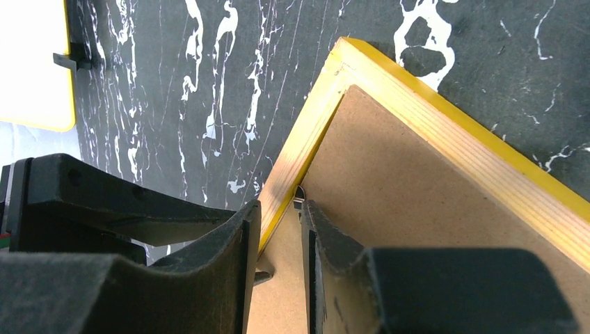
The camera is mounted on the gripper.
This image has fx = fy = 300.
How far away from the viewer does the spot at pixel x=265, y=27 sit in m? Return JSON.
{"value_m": 0.170}

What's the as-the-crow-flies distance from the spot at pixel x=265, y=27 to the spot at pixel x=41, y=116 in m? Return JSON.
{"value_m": 0.429}

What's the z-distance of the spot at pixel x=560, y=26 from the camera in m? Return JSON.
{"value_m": 0.089}

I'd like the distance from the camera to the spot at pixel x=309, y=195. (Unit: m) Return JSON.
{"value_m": 0.153}

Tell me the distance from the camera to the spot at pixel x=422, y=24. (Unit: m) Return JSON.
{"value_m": 0.114}

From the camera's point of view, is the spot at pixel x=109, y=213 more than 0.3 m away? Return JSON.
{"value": false}

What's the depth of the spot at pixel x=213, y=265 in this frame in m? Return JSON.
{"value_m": 0.067}

